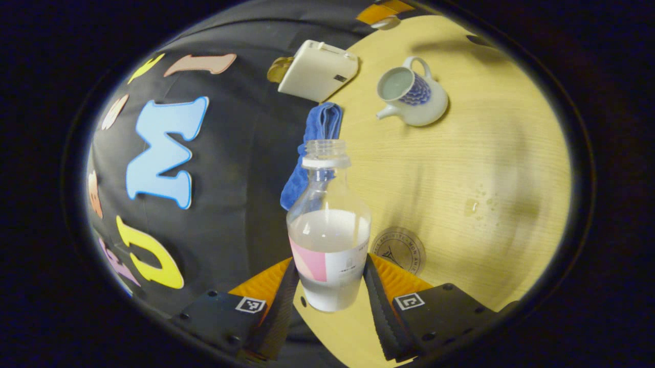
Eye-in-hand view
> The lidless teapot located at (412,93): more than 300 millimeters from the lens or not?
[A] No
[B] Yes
[A]
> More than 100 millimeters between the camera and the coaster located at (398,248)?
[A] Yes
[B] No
[A]
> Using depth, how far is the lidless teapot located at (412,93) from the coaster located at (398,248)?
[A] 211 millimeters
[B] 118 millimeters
[A]
